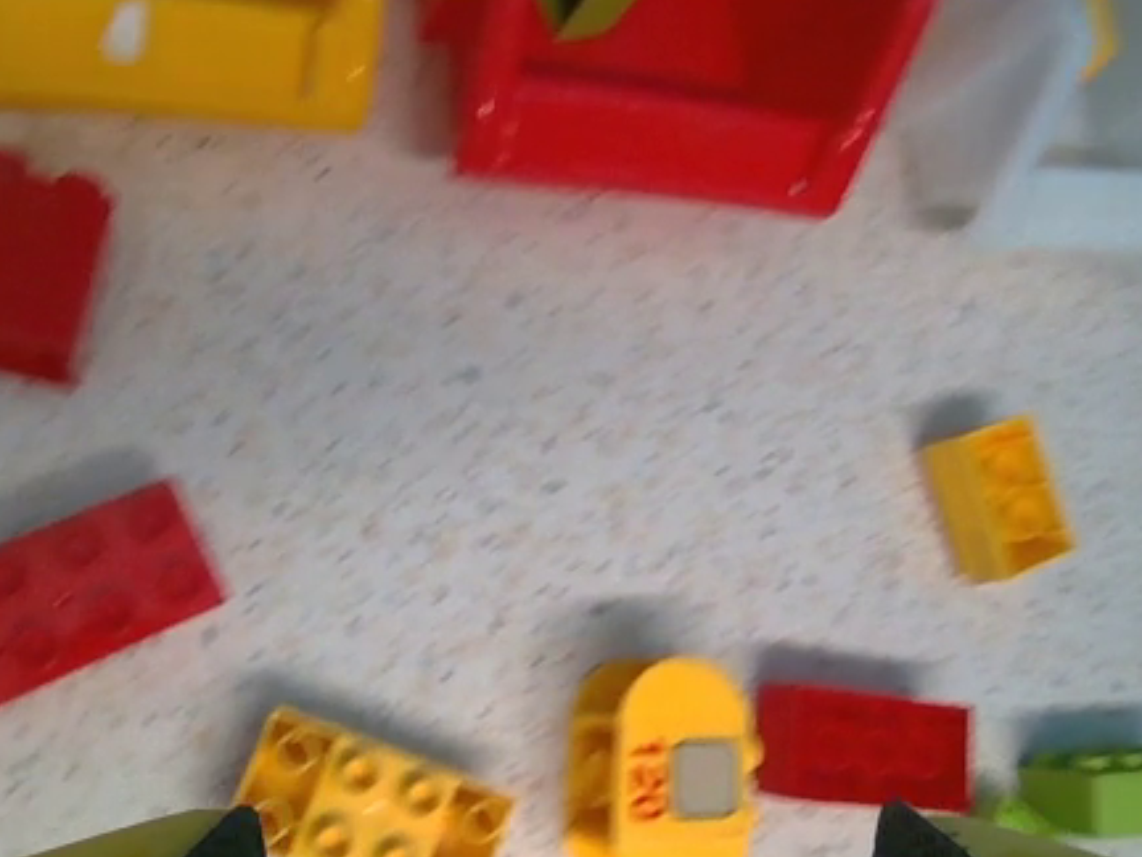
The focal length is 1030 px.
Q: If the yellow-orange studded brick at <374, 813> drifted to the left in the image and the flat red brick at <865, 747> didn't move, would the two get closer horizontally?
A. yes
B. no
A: B
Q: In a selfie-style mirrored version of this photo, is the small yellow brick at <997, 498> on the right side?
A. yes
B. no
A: B
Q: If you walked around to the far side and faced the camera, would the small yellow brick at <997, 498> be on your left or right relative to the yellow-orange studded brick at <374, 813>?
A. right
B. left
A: B
